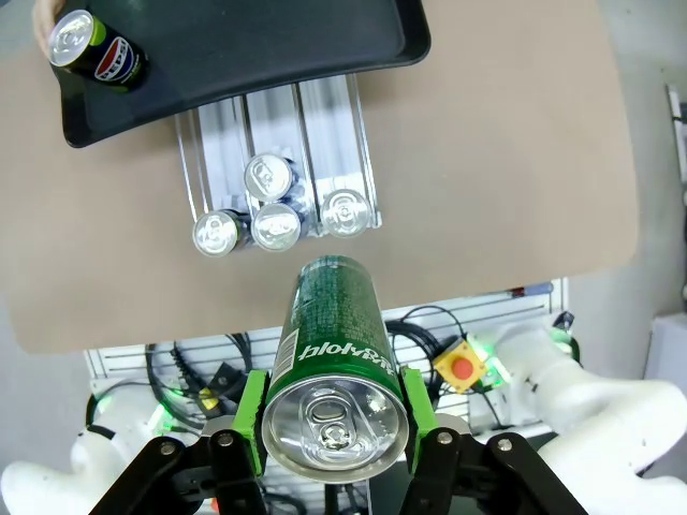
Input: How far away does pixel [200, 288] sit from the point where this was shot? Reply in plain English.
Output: Roughly 0.556 m from the viewpoint.
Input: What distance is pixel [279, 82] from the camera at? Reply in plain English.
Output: I'd estimate 0.338 m.
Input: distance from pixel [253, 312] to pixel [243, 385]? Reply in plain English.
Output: It comes to 0.226 m.
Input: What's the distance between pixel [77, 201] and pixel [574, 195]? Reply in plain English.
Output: About 0.803 m apart.
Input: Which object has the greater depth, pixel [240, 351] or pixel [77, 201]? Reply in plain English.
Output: Pixel [240, 351], by depth.
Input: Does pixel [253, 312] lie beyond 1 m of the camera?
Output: No.
